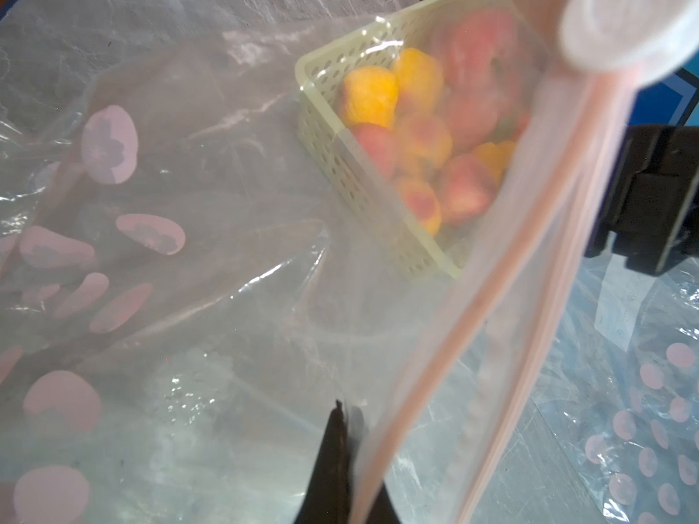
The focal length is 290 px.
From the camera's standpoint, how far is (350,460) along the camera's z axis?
0.072m

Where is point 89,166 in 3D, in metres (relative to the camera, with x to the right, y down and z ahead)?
(-0.216, -0.074, 0.241)

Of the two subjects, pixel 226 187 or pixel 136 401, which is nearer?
pixel 136 401

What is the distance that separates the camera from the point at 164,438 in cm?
21.5

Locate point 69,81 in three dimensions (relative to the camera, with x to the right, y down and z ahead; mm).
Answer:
(-245, -148, 252)

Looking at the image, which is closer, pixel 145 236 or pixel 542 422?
pixel 145 236

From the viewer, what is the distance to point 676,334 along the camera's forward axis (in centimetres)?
40.7

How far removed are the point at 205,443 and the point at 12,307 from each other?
0.163 m

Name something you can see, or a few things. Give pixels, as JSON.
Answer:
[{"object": "clear zip-top bag", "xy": [528, 271]}]

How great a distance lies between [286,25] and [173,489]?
0.430 metres

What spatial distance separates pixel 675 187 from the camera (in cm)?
13.6

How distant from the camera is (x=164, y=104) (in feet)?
0.893

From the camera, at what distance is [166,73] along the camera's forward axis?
0.280 metres

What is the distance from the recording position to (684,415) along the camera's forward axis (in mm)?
374

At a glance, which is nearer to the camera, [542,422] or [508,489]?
[508,489]

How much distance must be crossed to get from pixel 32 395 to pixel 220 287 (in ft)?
0.436

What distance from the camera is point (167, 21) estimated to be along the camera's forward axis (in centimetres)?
29.4

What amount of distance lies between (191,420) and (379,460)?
0.207 m
